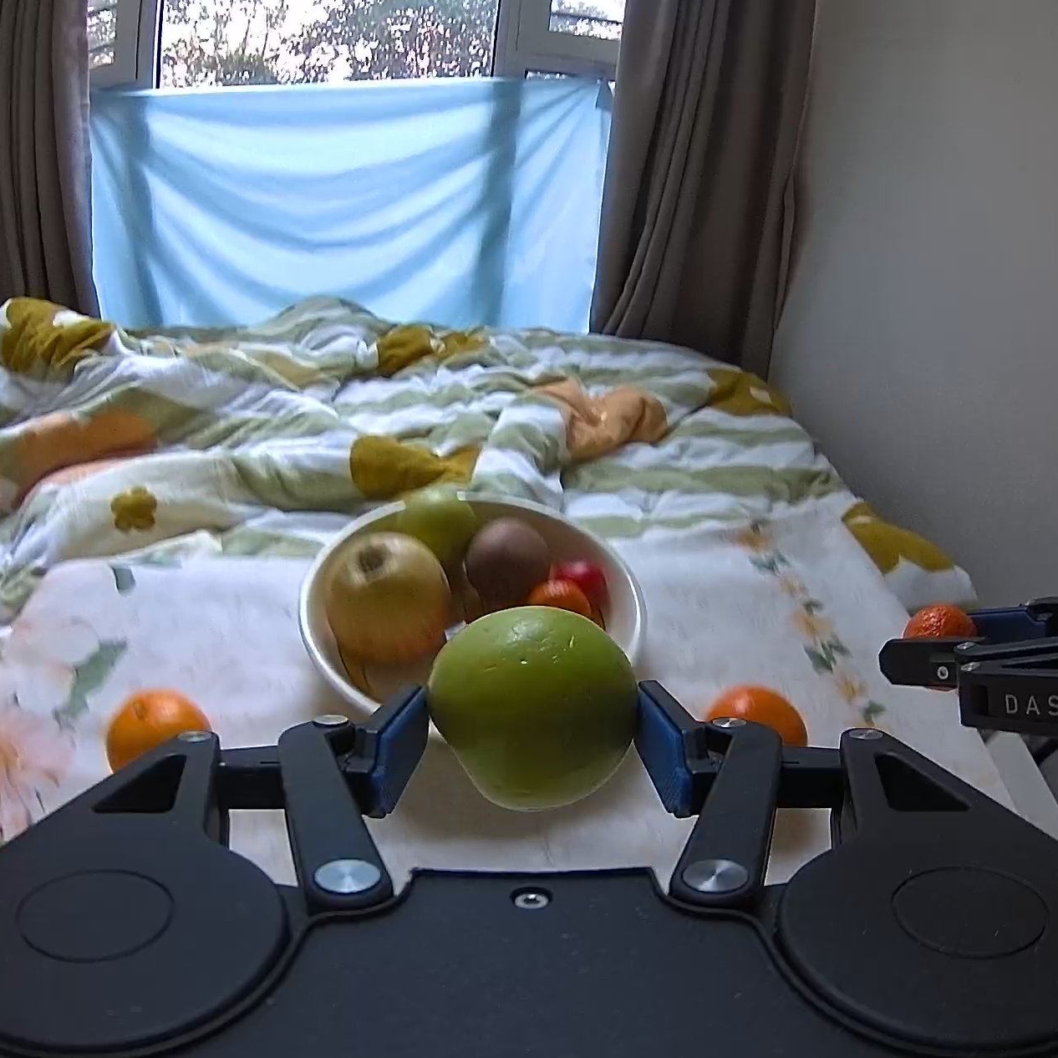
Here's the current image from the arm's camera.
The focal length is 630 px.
Please work out how wide the green apple at (532,697) is. Answer in millimeters. Leave out the unit.
Answer: 43
Estimate depth: the green apple at (532,697). Answer in millimeters. Leave out the unit.
Answer: 124
Q: distance between the smaller orange at (152,716) and the green apple at (532,697)? Answer in millimeters. Leave out the unit.
Answer: 223
What distance separates the smaller orange at (152,716) from the camera? Answer in millimeters. Leave out the unit.
Answer: 249
